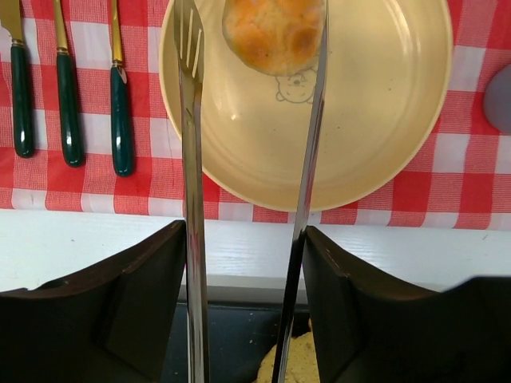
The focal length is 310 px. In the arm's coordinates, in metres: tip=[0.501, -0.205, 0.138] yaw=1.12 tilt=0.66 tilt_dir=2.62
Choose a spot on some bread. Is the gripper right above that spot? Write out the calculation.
Bread: pixel (274, 35)
Spot straight below the gripper: (242, 191)
Error right in the picture ≈ 0.020 m
Error up in the picture ≈ 0.101 m
Picture right, in the arm's axes = (cos(yaw), sin(yaw)) = (cos(1.12), sin(1.12)) = (0.436, 0.900)
Picture up, in the arm's axes = (-sin(yaw), cos(yaw)) = (-0.900, 0.436)
Move = error right × picture right + error up × picture up = 0.020 × (0.436, 0.900) + 0.101 × (-0.900, 0.436) = (-0.082, 0.062) m
Goal = tip + move = (0.501, -0.205) + (-0.082, 0.062) = (0.419, -0.143) m
Length of the move = √((-0.082)² + 0.062²) = 0.103 m
Lined up (within 0.02 m)? 0.103 ≥ 0.02, so no
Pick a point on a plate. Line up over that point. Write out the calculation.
Plate: pixel (391, 45)
Spot straight below the gripper: (242, 191)
Error right in the picture ≈ 0.106 m
Error up in the picture ≈ 0.104 m
Picture right, in the arm's axes = (cos(yaw), sin(yaw)) = (cos(1.12), sin(1.12)) = (0.436, 0.900)
Picture up, in the arm's axes = (-sin(yaw), cos(yaw)) = (-0.900, 0.436)
Move = error right × picture right + error up × picture up = 0.106 × (0.436, 0.900) + 0.104 × (-0.900, 0.436) = (-0.047, 0.141) m
Goal = tip + move = (0.501, -0.205) + (-0.047, 0.141) = (0.454, -0.064) m
Length of the move = √((-0.047)² + 0.141²) = 0.149 m
Lined up already (within 0.02 m)? 0.149 ≥ 0.02, so no
